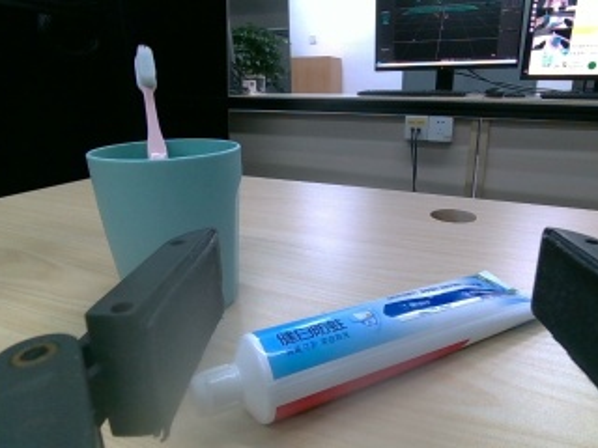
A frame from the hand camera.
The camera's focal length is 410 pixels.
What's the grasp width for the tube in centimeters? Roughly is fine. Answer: 4 cm.
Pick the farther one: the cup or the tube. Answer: The cup.
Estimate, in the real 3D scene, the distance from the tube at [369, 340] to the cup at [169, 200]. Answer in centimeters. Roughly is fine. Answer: 13 cm.
